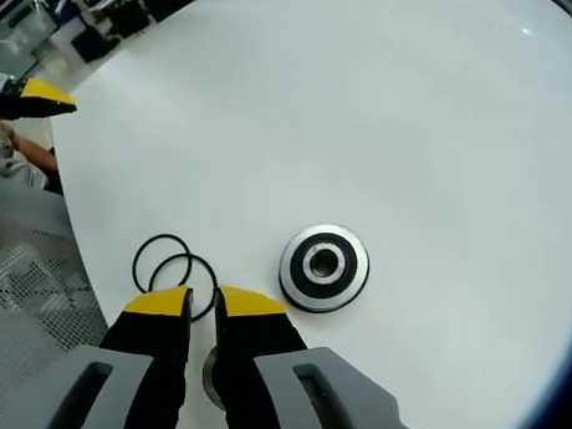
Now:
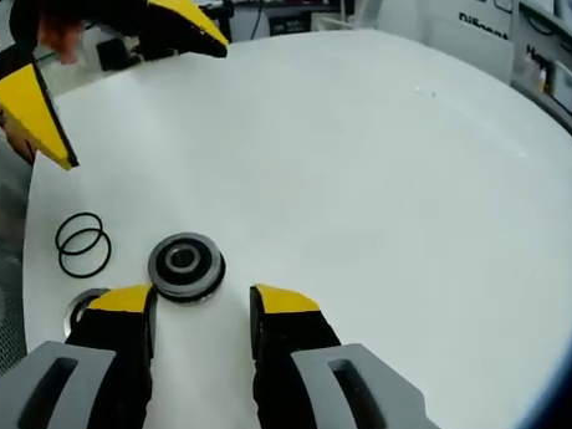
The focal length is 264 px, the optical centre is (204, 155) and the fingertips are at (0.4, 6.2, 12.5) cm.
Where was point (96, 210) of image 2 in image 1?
[164, 227]
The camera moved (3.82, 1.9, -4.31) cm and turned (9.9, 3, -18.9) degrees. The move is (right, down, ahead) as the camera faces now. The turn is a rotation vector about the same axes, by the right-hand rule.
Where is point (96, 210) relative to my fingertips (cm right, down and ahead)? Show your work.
Match in image 1: (164, 227)
Lens distortion: small
With the camera's turn undone = (164, 227) rotated by (-9.9, -3, 18.9) degrees = (116, 258)
Parallax in y = 258 - 210 = 48 px
Pixels from centre = 258 - 155 = 103 px
Depth = (focal length × move down - pixels from centre × move ahead) / parallax = (264 × 1.9 - 103 × (-4.31)) / 48 = (501.6 - (-443.93)) / 48 = 945.53 / 48 = 19.7 cm
Right of the camera ≈ -8.7 cm
Down from the camera ≈ 4.5 cm
Offset = (right, down, depth) - fingertips = (-8.7, 4.5, 19.7) - (0.4, 6.2, 12.5) = (-9.1, -1.7, 7.2) cm
Is that point where the fingertips would close? no
